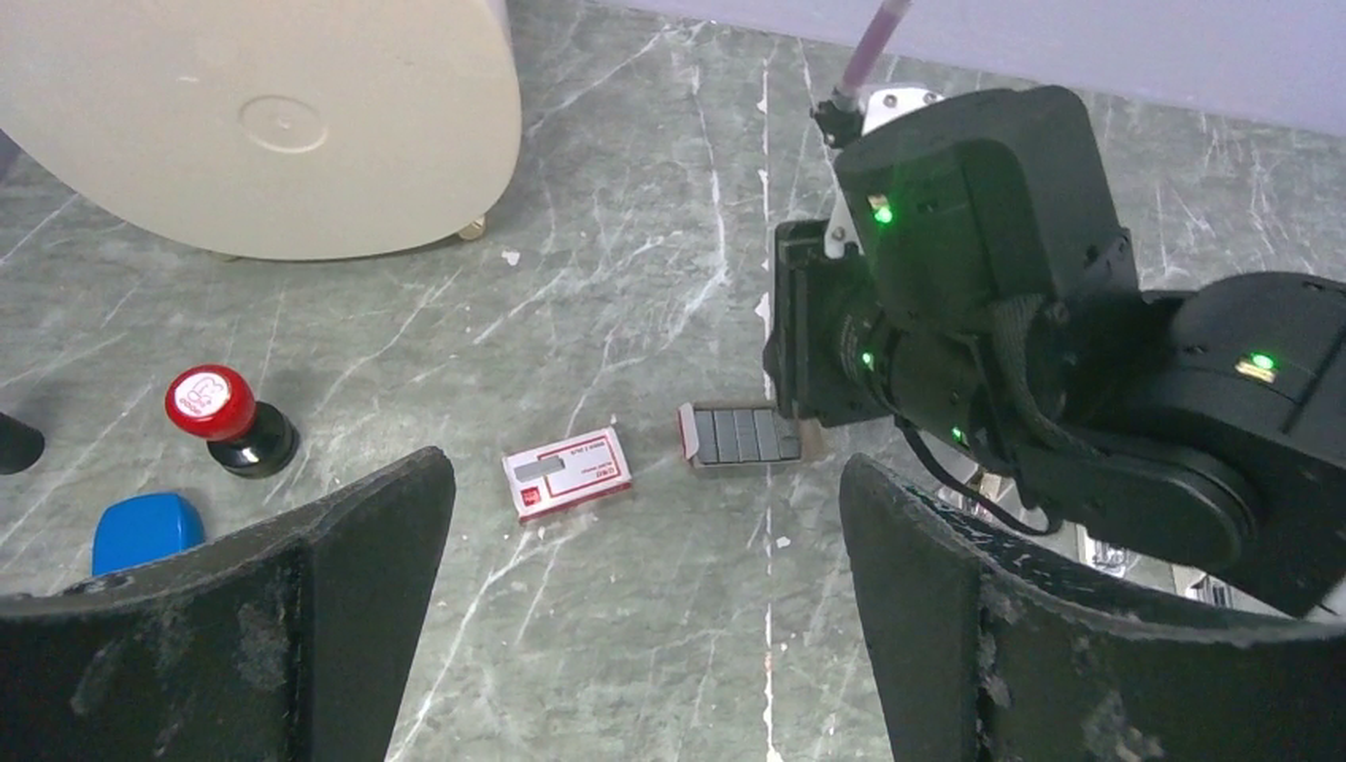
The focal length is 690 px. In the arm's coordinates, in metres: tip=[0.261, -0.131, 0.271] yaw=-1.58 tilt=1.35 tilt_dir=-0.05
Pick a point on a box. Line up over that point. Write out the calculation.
Box: pixel (567, 472)
Going straight down, the gripper lands at: (573, 623)
Gap right in the image ≈ -0.011 m
Gap up in the image ≈ 0.082 m
Image right, in the arm's axes = (cos(yaw), sin(yaw)) = (cos(-1.58), sin(-1.58)) = (-0.009, -1.000)
Image up, in the arm's axes = (-sin(yaw), cos(yaw)) = (1.000, -0.009)
Move = gap right × image right + gap up × image up = -0.011 × (-0.009, -1.000) + 0.082 × (1.000, -0.009) = (0.082, 0.010) m
Target = tip + move = (0.261, -0.131) + (0.082, 0.010) = (0.343, -0.121) m
Distance to move = √(0.082² + 0.010²) = 0.083 m
Lined up before the move (within 0.02 m)? 0.083 ≥ 0.02, so no
